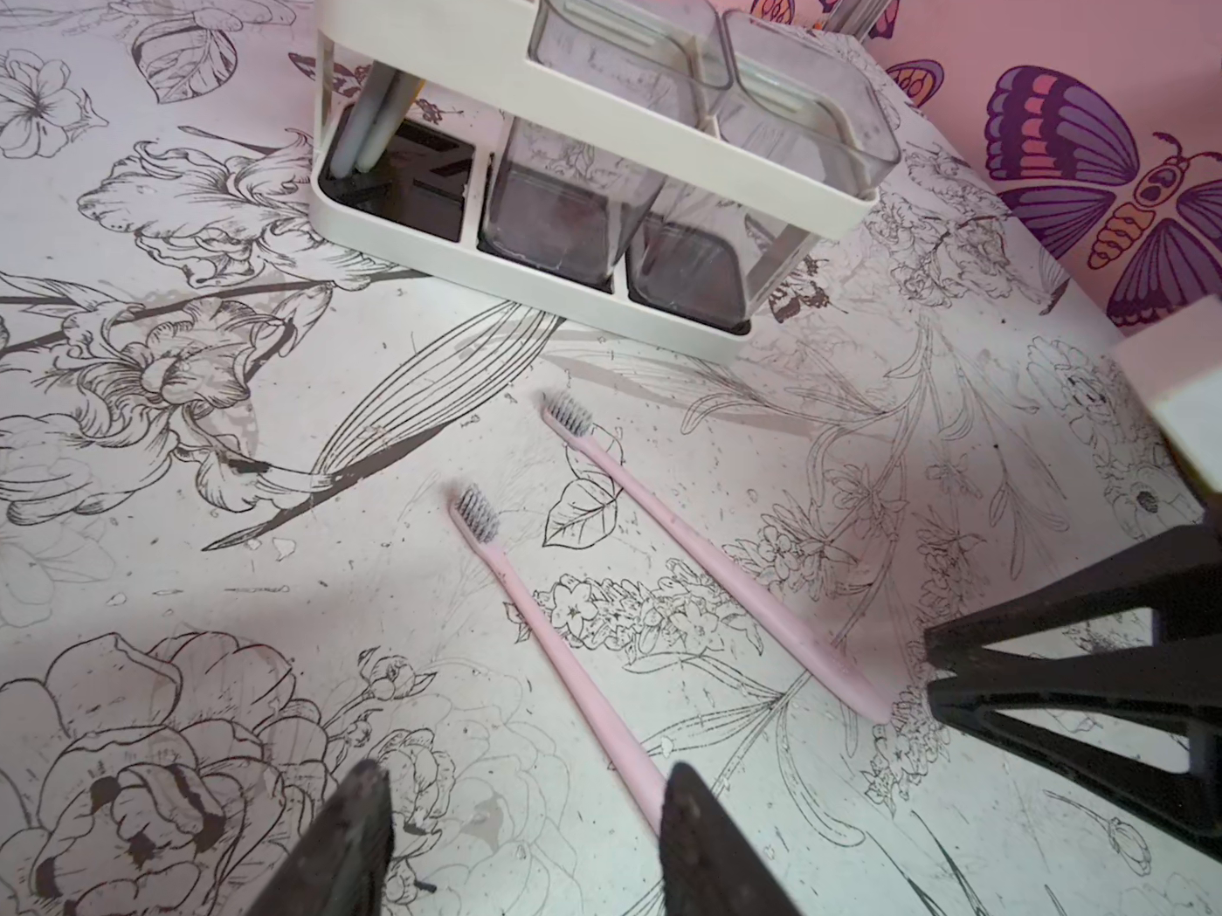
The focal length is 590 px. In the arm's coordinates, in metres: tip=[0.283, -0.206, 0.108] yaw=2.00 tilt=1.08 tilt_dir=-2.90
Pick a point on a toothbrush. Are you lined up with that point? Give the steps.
Toothbrush: pixel (565, 416)
Where the gripper would land if lowered vertically: (423, 830)
Gap right in the image ≈ 0.048 m
Gap up in the image ≈ 0.150 m
Image right, in the arm's axes = (cos(yaw), sin(yaw)) = (cos(2.00), sin(2.00)) = (-0.416, 0.909)
Image up, in the arm's axes = (-sin(yaw), cos(yaw)) = (-0.909, -0.416)
Move = gap right × image right + gap up × image up = 0.048 × (-0.416, 0.909) + 0.150 × (-0.909, -0.416) = (-0.156, -0.019) m
Target = tip + move = (0.283, -0.206) + (-0.156, -0.019) = (0.127, -0.225) m
Length of the move = √((-0.156)² + (-0.019)²) = 0.157 m
Lined up (within 0.02 m)? 0.157 ≥ 0.02, so no
